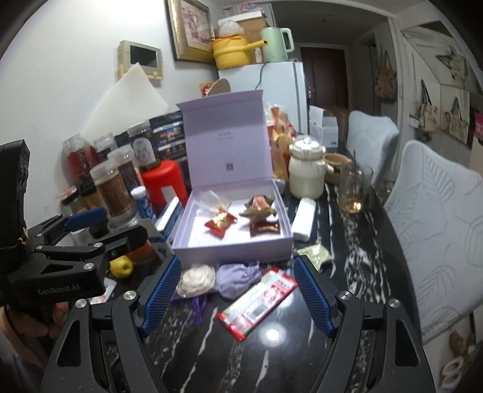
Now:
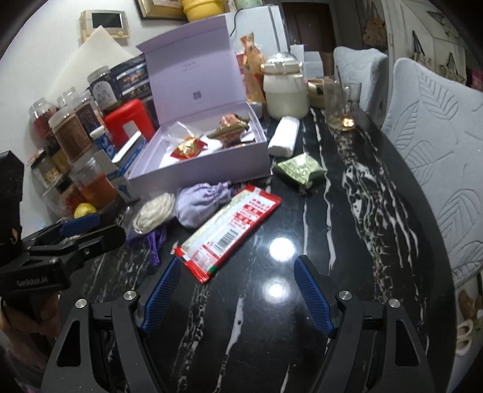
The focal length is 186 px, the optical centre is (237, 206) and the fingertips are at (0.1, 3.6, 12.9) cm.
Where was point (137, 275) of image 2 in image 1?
[182, 330]
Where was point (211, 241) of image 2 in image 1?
[246, 312]
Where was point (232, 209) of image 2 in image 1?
[262, 287]
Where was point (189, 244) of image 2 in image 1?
[229, 311]
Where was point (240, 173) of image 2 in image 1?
[267, 256]
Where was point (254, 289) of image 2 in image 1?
[277, 345]
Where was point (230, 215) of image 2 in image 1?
[261, 293]
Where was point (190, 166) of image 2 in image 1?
[229, 248]
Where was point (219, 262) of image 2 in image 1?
[253, 326]
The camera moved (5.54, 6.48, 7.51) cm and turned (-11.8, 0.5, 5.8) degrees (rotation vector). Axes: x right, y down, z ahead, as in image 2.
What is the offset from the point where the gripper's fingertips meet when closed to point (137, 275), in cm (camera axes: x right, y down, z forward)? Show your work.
Match in image 1: (182, 330)
Lens distortion: too large to triangulate
Depth by eye ≈ 20.3 cm
Right of the camera ≈ -12.8 cm
Down from the camera ≈ 8.9 cm
Offset = (right, down, depth) - fingertips = (-12.8, 8.9, 20.3) - (0.1, 3.6, 12.9) = (-12.9, 5.3, 7.4) cm
Would closing now pinch that exact spot? no
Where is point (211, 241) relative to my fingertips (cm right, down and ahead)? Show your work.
Match in image 1: (246, 312)
Lens distortion: too large to triangulate
Depth by eye ≈ 20.4 cm
Right of the camera ≈ -2.9 cm
Down from the camera ≈ 4.0 cm
Offset = (right, down, depth) - fingertips = (-2.9, 4.0, 20.4) - (0.1, 3.6, 12.9) = (-3.0, 0.4, 7.5) cm
Would closing now pinch that exact spot? no
